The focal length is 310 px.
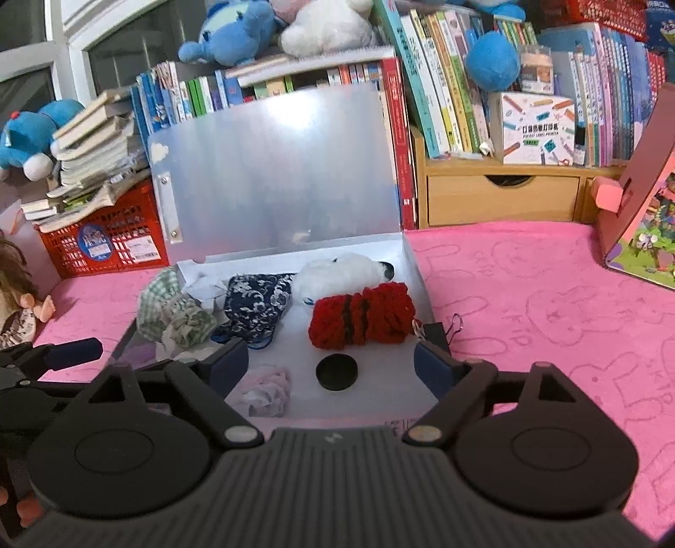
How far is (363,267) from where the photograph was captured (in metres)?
0.30

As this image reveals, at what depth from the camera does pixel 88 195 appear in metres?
0.38

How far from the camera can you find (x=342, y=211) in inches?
15.44

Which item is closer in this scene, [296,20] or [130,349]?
[130,349]

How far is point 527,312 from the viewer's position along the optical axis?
0.26 meters

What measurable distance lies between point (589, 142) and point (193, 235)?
580mm

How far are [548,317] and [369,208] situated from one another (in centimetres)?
24.6

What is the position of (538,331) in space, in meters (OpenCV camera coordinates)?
(0.190, 0.058, 0.242)

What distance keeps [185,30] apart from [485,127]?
2.451ft

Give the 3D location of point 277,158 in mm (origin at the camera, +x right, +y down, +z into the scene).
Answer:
(-72, -139, 379)

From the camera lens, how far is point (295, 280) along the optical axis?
1.033 feet

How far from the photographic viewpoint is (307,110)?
36.1 cm

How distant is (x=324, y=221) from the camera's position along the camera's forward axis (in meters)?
0.40

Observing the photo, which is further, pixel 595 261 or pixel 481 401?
pixel 595 261

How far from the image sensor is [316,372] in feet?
0.80

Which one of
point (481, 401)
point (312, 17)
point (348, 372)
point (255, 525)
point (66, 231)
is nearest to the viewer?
point (255, 525)

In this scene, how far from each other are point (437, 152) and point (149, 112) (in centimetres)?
41.4

